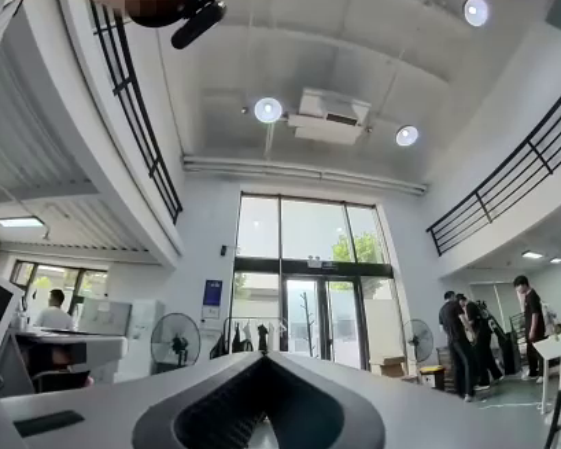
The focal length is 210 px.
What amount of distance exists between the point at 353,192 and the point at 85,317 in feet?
19.222

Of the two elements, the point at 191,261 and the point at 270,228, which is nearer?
the point at 191,261

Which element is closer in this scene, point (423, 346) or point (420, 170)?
point (423, 346)

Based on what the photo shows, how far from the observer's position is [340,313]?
3.604 meters

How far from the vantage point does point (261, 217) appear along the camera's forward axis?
4474mm

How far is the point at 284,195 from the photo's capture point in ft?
16.018

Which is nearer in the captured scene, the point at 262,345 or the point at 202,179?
the point at 262,345

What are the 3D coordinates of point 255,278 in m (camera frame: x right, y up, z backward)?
(-0.458, -0.992, -3.737)

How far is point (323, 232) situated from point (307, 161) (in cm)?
182.3

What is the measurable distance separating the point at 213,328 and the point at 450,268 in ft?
15.725

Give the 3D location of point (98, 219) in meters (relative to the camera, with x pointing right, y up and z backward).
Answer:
(-2.657, 0.152, -2.435)

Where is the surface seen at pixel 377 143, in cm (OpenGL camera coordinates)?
(252.3, 213.7, -507.0)

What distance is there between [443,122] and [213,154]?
18.599 ft

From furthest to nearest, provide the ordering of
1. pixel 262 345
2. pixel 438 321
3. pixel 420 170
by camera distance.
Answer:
1. pixel 420 170
2. pixel 438 321
3. pixel 262 345

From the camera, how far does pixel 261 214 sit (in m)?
4.513

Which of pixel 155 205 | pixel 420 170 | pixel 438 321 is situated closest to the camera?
pixel 155 205

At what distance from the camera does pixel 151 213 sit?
2448 millimetres

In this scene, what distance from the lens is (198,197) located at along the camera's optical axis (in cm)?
425.9

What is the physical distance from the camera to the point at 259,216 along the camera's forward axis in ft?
14.745

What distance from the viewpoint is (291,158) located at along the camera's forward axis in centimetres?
500.3

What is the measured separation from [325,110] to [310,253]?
8.895 ft

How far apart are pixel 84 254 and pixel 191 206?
2.400 metres

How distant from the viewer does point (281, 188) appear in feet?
15.605
